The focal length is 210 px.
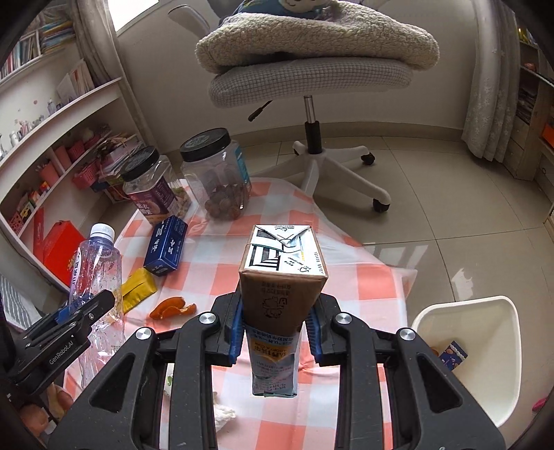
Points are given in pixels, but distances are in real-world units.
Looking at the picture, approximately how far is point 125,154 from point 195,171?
3.464 feet

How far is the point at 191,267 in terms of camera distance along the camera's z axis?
0.35 meters

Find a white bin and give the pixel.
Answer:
(484,332)

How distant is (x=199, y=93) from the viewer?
38.78 inches

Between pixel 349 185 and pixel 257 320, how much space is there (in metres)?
0.68

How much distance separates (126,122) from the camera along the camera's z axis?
993 mm

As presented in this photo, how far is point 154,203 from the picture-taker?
0.38 metres

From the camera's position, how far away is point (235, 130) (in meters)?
1.17

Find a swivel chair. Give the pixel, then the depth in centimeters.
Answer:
(311,76), 30.8 centimeters

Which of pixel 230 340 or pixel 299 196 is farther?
pixel 299 196

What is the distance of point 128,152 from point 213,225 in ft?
3.51

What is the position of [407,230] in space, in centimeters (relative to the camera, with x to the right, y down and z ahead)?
(43.7, 1.5, 62.1)

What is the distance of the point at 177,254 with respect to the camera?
0.35 m

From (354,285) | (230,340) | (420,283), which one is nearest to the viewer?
(230,340)

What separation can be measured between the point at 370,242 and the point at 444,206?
390 millimetres

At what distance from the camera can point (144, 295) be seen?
0.32m

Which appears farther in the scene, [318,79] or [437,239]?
[437,239]

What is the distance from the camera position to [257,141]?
3.983ft

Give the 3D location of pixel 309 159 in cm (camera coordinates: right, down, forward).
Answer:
(11.1, -23.3, 71.4)
